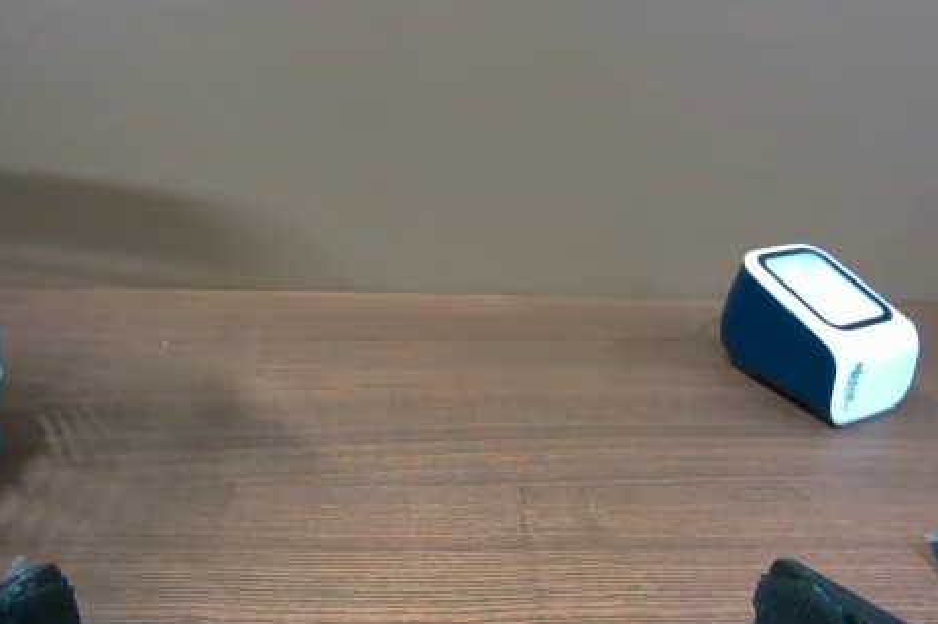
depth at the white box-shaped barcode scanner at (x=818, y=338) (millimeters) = 433
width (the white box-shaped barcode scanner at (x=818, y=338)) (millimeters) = 137
